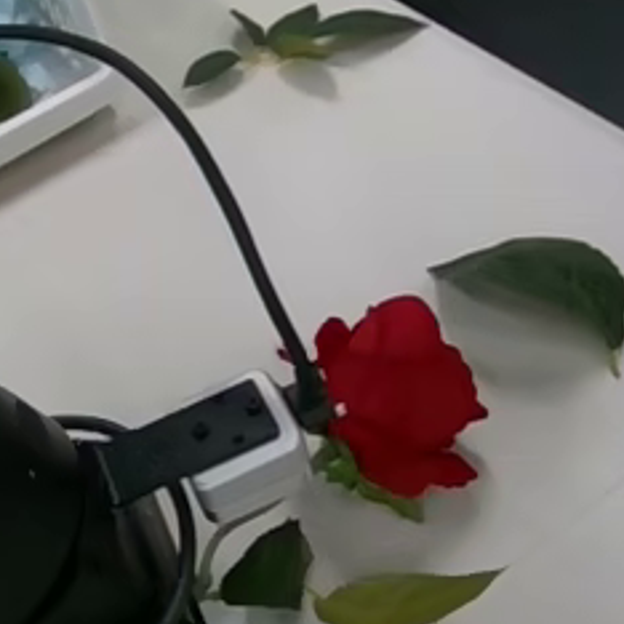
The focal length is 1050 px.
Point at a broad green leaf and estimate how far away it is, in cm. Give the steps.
Location: (369, 609)
Endpoints: (328, 623), (499, 572)
Apparent size = sqrt((499 - 328)**2 + (623 - 572)**2) = 178 px
Actual size ~ 6.5 cm
Distance from the camera = focal length * actual size / apparent size = 1050 * 6.5 / 178 = 38.3 cm
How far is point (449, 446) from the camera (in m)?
0.434
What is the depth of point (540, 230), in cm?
54.0
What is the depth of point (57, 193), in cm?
68.6
